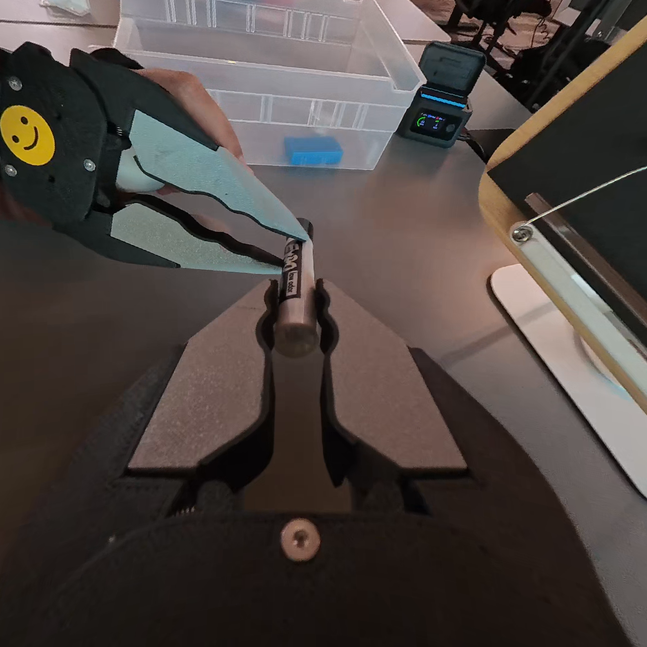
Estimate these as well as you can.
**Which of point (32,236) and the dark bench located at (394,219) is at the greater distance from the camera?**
the dark bench located at (394,219)

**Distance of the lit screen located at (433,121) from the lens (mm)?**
418 mm

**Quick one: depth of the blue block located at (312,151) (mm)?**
351 mm

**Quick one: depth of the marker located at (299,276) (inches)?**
5.8 in

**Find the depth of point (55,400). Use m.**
0.200 m

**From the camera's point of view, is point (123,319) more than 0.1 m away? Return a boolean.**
true

